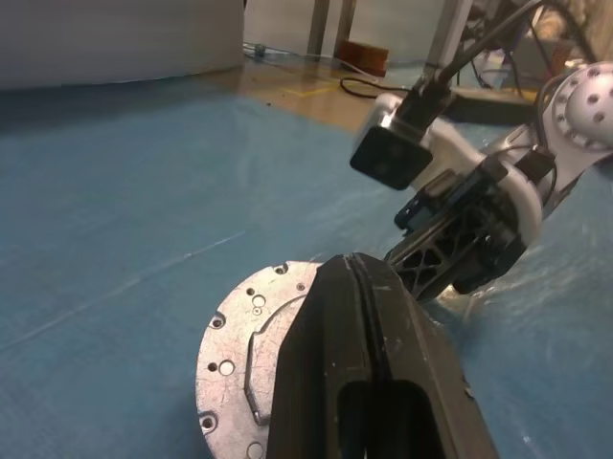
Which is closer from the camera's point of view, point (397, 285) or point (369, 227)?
point (397, 285)

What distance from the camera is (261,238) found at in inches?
12.09

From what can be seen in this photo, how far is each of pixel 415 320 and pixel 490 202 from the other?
15.0 centimetres

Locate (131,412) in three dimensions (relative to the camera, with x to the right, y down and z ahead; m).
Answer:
(-0.080, 0.084, 0.172)

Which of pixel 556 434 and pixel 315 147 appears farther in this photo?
pixel 315 147

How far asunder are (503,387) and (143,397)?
7.36 inches

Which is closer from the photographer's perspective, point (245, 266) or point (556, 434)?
point (556, 434)

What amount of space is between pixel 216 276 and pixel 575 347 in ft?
0.773

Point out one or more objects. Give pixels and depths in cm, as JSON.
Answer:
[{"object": "lid", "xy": [251, 355], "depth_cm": 13.4}]

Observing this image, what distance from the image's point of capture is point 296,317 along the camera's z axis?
80 mm

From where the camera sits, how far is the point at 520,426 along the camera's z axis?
188 mm

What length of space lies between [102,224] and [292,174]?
0.199 metres

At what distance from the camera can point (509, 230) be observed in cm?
19.6

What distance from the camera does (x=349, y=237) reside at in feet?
1.060

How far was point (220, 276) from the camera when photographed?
0.260 meters

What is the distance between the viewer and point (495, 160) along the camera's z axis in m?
0.203

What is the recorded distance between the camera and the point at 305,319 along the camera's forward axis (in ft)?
0.242

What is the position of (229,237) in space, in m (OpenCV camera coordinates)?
(-0.062, 0.006, 0.303)
